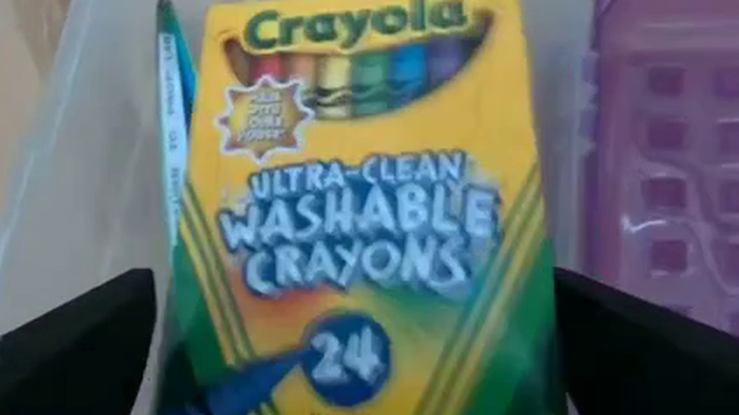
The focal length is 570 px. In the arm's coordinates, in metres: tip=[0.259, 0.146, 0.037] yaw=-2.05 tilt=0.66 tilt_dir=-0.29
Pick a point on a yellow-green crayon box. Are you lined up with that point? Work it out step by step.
Yellow-green crayon box: pixel (361, 337)
Spot straight below the gripper: (346, 288)
Offset right in the image ≈ 0.002 m
Offset up in the image ≈ -0.009 m
Image right, in the arm's axes = (cos(yaw), sin(yaw)) = (cos(-2.05), sin(-2.05)) = (-0.461, -0.887)
Image up, in the arm's axes = (-sin(yaw), cos(yaw)) = (0.887, -0.461)
Move = offset right · image right + offset up · image up = 0.002 · (-0.461, -0.887) + (-0.009) · (0.887, -0.461) = (-0.009, 0.002) m
New position = tip + move = (0.259, 0.146) + (-0.009, 0.002) = (0.250, 0.148) m
Distance to move = √((-0.009)² + 0.002²) = 0.009 m
Lined up (within 0.02 m)? 0.009 < 0.02, so yes
